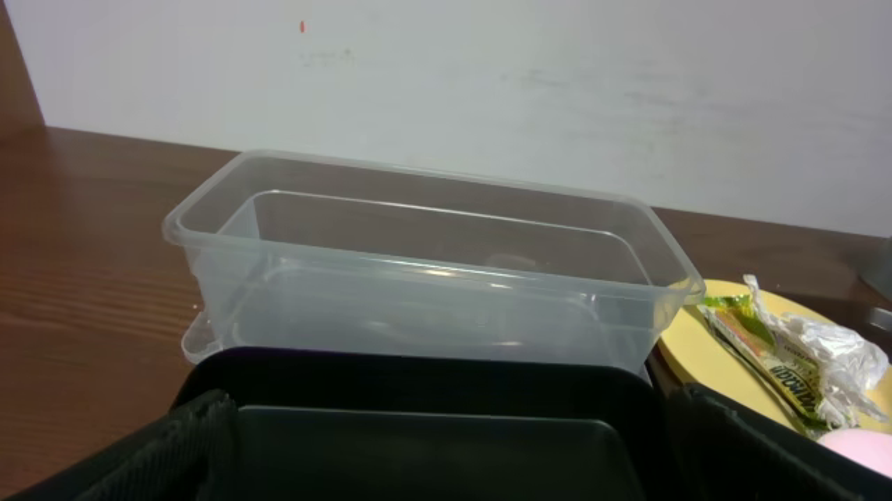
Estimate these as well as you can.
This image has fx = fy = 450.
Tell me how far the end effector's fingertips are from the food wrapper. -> 13.9 in
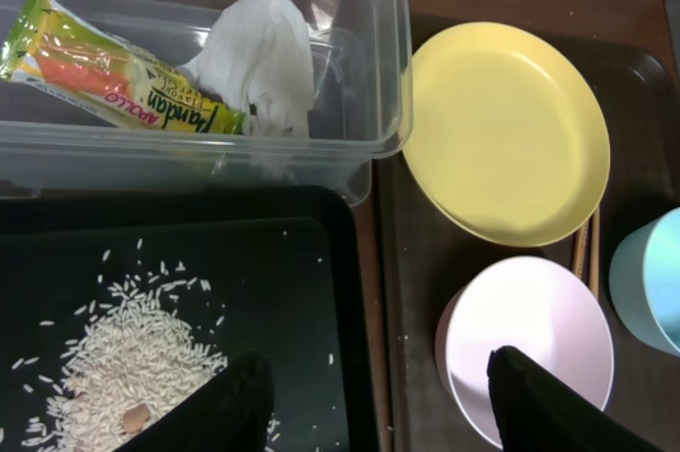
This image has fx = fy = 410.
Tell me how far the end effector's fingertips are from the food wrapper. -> 10.1 in
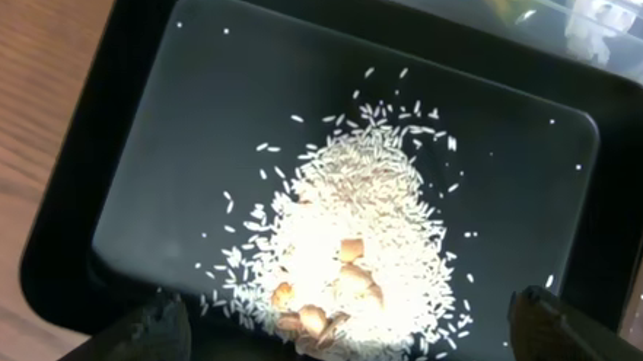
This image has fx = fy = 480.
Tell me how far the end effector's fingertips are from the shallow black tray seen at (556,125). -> 8.3 in
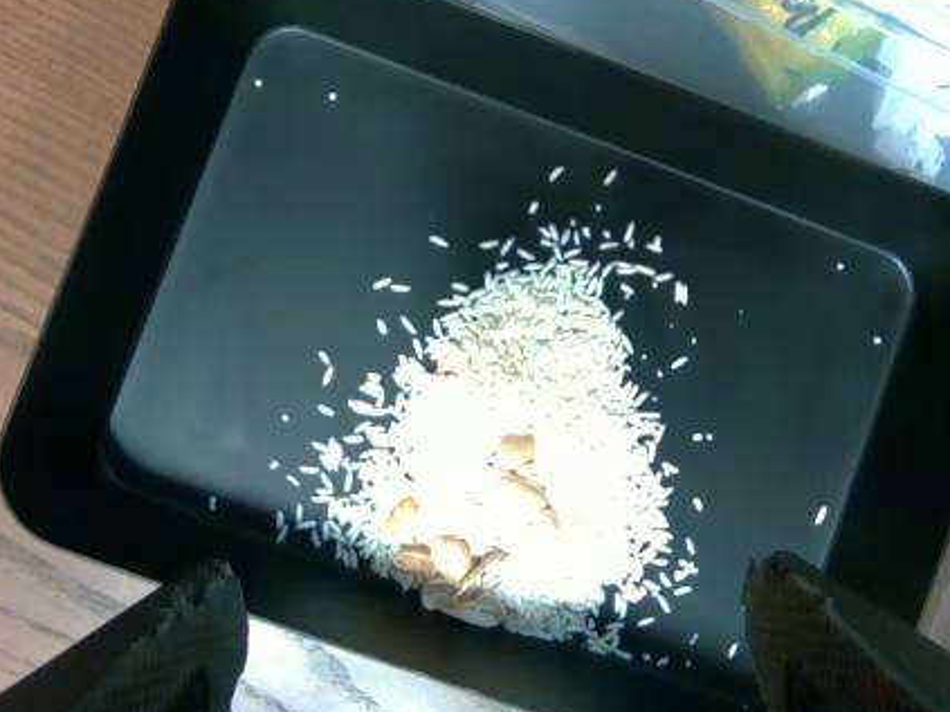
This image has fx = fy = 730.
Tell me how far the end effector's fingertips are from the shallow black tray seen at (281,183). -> 7.3 in
